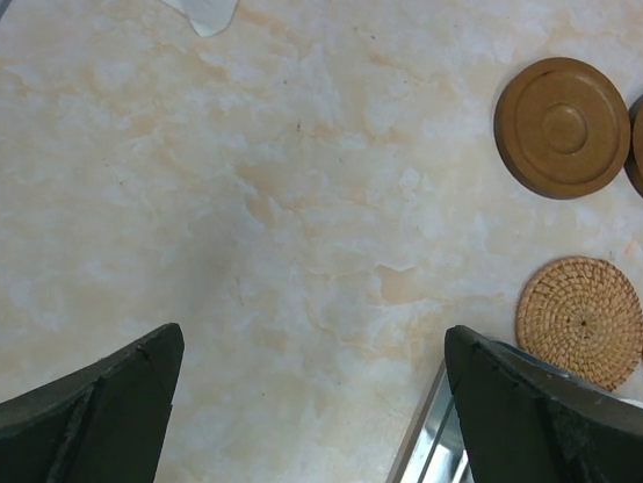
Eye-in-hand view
Tell me which way, left or right, the TCP should go for the wooden coaster at x=562, y=122.

right

distance gripper fingertips→the woven coaster at x=579, y=316? Give it in cm. Leave out the unit.

28.0

